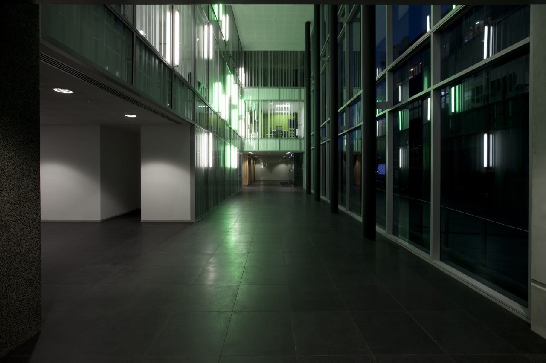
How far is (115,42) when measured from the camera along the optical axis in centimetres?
558

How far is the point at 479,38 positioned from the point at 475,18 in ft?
1.49

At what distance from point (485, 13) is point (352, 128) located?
7.44 m

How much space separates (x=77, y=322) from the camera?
3.88 m

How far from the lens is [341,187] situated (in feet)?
52.6

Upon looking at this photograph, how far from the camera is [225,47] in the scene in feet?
60.7

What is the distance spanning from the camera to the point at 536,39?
12.0ft

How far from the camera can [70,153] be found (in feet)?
36.7

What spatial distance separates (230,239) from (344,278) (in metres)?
3.89

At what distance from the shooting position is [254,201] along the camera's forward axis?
61.3ft

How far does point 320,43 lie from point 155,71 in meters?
13.9

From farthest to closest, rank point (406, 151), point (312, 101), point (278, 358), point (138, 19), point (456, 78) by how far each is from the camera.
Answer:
point (312, 101) → point (406, 151) → point (138, 19) → point (456, 78) → point (278, 358)

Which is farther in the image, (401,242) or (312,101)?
(312,101)

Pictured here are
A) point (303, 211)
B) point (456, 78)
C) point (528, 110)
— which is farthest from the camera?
point (303, 211)

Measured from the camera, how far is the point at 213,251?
7289mm

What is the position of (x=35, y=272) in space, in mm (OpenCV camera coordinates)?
(-2680, 1021, 3549)

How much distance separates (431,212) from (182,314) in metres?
4.97

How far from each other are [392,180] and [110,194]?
1009 cm

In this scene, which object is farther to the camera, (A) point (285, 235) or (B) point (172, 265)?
(A) point (285, 235)

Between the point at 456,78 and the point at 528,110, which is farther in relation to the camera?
the point at 456,78

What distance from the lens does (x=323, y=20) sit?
60.0ft

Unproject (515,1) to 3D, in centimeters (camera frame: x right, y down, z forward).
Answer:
(222, -166, 289)

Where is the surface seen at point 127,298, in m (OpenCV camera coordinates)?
(-2.11, 1.70, 4.57)
